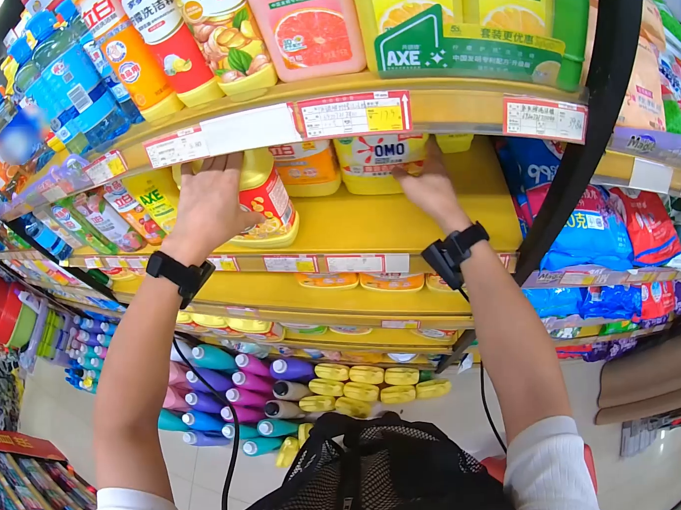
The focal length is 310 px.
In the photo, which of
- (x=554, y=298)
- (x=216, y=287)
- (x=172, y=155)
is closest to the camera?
(x=172, y=155)

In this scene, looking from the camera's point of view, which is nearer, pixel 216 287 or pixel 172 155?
pixel 172 155

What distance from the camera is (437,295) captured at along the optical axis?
0.679m

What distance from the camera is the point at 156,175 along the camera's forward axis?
0.395 metres

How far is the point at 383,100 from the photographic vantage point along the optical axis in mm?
226

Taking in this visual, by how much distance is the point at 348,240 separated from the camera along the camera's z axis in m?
0.466

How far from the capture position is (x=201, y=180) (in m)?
0.320

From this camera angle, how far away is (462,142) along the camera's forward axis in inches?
20.00

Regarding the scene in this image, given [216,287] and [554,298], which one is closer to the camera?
[554,298]

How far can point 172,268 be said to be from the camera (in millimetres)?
276

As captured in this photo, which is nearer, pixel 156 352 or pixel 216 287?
pixel 156 352

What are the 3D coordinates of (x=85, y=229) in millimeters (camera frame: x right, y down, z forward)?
(-550, -57, 486)

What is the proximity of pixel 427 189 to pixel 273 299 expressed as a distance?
519mm

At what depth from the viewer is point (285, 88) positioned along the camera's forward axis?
24.4cm

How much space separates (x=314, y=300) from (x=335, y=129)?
555mm

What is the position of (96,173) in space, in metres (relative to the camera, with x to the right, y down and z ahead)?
(-0.334, -0.116, 0.309)

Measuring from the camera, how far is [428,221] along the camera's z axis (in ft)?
1.461

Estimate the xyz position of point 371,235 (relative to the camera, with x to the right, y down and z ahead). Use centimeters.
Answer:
(4.7, -3.0, 46.1)

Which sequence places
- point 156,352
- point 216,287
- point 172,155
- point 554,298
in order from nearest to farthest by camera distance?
point 156,352, point 172,155, point 554,298, point 216,287

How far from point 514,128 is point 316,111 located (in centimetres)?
17.5

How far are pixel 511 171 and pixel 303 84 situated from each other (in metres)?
0.442

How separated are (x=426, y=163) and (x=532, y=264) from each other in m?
0.231

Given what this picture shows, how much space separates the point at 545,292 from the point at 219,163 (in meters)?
0.720
